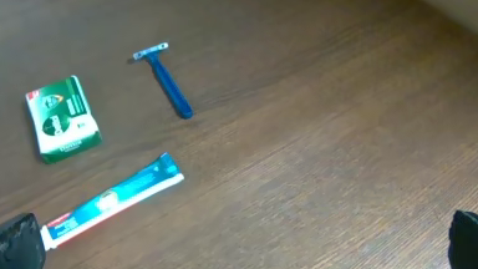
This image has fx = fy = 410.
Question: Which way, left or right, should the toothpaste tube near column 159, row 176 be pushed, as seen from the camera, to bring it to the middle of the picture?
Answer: right

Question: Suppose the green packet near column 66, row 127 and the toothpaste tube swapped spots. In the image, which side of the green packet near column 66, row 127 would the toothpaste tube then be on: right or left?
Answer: left

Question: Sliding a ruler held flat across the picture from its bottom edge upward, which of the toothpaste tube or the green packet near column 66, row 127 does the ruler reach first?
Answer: the toothpaste tube

